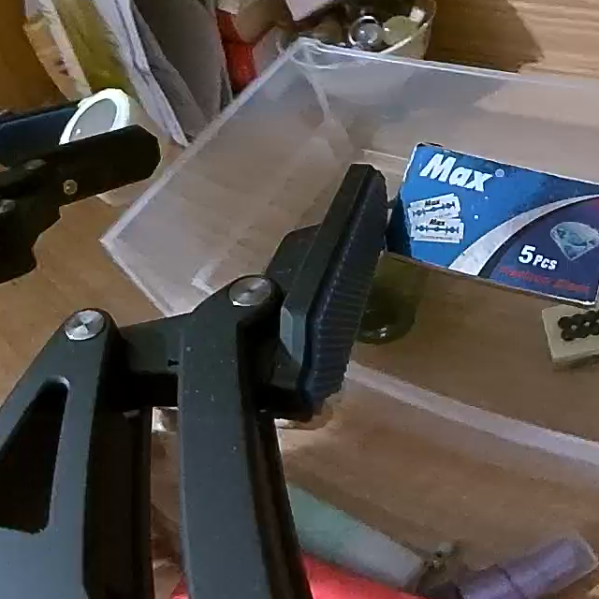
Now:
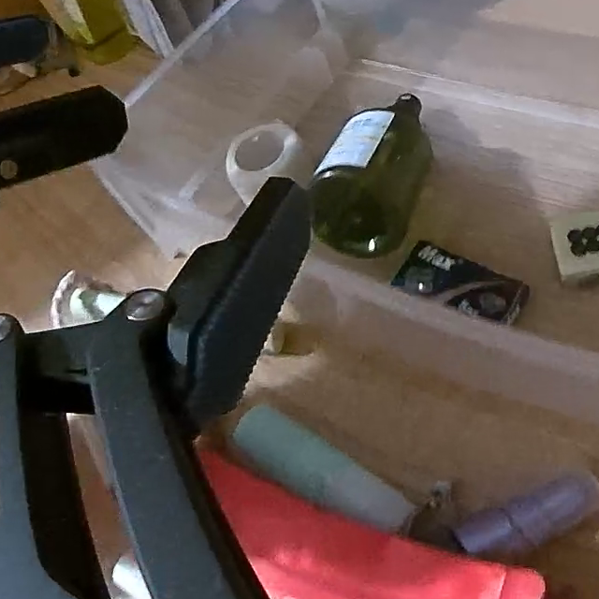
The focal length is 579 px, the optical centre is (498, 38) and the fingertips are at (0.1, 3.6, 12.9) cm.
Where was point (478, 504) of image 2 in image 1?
[479, 564]
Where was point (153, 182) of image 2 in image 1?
[173, 265]
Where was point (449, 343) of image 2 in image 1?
[451, 419]
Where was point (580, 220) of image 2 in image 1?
[570, 308]
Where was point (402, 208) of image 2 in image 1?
[410, 298]
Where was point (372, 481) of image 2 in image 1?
[381, 540]
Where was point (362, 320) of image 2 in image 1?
[371, 398]
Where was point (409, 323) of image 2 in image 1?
[415, 401]
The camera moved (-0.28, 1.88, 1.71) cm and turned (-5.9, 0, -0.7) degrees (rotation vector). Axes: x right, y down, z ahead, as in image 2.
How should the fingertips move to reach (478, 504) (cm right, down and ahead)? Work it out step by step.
Same point in image 1: (479, 564)
Lens distortion: too large to triangulate
Depth ≈ 14.8 cm
Right of the camera ≈ -0.7 cm
Down from the camera ≈ 15.7 cm
Offset = (right, down, depth) − fingertips = (-0.7, 15.7, 14.8) − (0.1, 3.6, 12.9) = (-0.8, 12.1, 1.9) cm
Between the fingers? no
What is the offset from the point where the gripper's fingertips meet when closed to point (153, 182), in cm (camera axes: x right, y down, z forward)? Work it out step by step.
Same point in image 1: (173, 265)
Lens distortion: too large to triangulate
Depth ≈ 21.8 cm
Right of the camera ≈ -15.3 cm
Down from the camera ≈ 6.4 cm
Offset = (right, down, depth) − fingertips = (-15.3, 6.4, 21.8) − (0.1, 3.6, 12.9) = (-15.4, 2.8, 8.9) cm
Between the fingers? no
